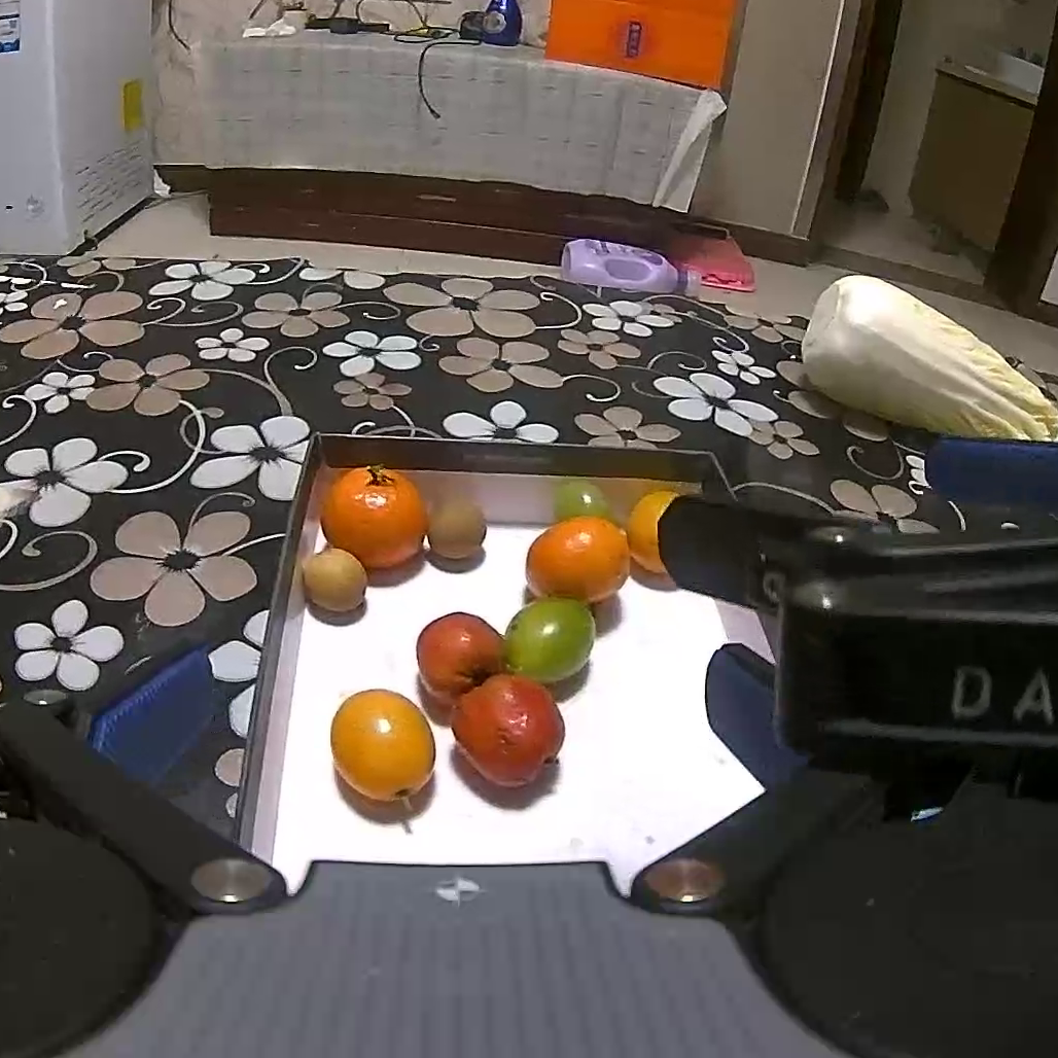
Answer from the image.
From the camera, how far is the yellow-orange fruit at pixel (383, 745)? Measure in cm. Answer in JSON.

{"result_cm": 21.6}

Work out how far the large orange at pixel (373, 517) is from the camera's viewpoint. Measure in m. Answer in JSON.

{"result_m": 0.296}

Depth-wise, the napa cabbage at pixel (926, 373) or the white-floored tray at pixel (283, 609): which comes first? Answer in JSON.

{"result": "white-floored tray"}

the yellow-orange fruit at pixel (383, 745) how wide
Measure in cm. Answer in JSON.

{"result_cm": 3.2}

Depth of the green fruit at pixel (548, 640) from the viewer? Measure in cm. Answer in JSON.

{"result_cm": 25.7}

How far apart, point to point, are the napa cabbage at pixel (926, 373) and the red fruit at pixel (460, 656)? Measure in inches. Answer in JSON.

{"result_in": 14.4}

